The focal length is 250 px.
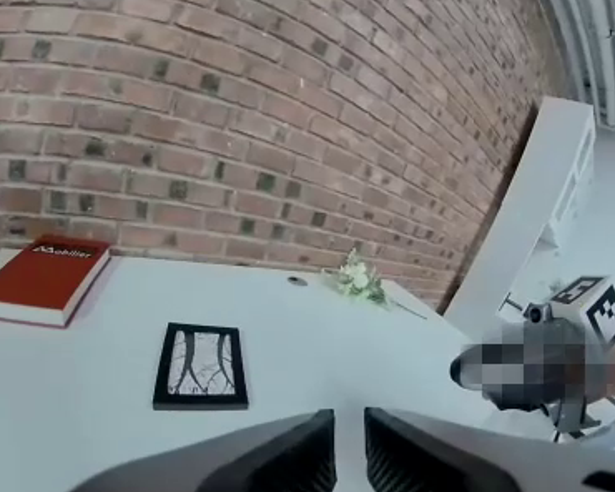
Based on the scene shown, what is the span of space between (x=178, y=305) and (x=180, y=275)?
0.383 ft

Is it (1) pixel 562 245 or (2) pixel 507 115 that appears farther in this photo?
(1) pixel 562 245

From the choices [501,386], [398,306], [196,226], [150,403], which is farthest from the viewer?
[398,306]

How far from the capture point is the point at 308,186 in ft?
2.240

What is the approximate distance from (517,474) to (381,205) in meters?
0.830

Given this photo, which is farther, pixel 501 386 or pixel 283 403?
pixel 283 403

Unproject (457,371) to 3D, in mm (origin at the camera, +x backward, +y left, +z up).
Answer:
(-199, -146, -122)

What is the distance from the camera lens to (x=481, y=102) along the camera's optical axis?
32.24 inches

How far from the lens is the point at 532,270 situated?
132.7 cm

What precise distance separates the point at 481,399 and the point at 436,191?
0.760 meters

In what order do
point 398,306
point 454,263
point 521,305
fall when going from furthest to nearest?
point 521,305
point 454,263
point 398,306

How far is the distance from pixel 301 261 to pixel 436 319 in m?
0.487

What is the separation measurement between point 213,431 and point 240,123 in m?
0.578

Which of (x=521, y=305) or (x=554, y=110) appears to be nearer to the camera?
(x=554, y=110)

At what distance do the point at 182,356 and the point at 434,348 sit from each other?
0.574 metres

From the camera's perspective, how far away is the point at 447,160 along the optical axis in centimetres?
86.5

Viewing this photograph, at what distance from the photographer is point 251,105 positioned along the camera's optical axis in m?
0.545

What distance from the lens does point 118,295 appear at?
1.331 feet

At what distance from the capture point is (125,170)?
48.3cm

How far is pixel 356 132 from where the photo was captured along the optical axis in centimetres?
67.7

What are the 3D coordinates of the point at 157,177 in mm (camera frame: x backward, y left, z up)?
(-517, 327, 154)

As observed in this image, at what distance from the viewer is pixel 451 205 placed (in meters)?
0.977

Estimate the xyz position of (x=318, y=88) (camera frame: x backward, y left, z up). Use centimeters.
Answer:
(-58.8, -1.8, 39.3)
